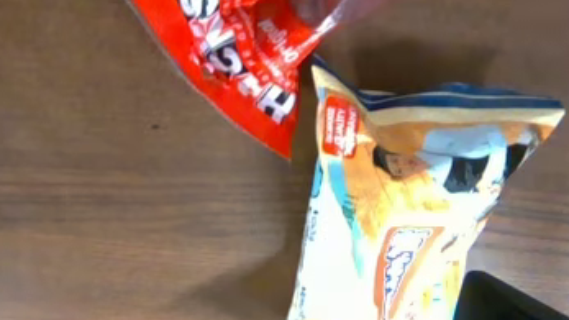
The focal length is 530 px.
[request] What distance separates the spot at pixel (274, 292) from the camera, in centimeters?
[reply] Estimated at 32.7cm.
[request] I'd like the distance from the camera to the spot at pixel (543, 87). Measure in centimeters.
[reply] Roughly 32.4cm from the viewpoint.
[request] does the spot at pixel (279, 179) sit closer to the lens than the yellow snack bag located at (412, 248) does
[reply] nope
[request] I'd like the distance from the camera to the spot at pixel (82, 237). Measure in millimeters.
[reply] Depth: 296mm.
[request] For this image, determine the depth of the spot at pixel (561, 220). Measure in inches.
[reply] It's 13.8in away.
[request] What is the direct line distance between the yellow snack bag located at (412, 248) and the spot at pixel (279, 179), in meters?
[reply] Somewhere around 0.081m.
